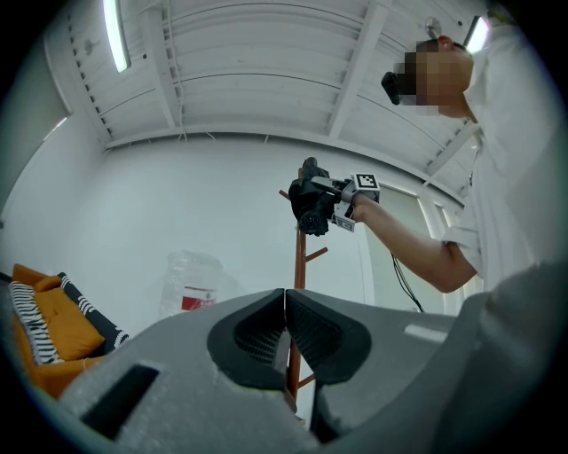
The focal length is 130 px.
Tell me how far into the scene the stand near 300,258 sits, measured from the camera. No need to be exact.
Approximately 0.40 metres

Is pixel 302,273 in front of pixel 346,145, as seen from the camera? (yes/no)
Yes

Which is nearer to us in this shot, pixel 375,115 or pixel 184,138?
Pixel 375,115

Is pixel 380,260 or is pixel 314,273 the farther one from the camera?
Pixel 380,260

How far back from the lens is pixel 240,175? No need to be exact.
Approximately 1.14 metres

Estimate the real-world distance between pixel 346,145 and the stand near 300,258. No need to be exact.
Approximately 1.59 metres

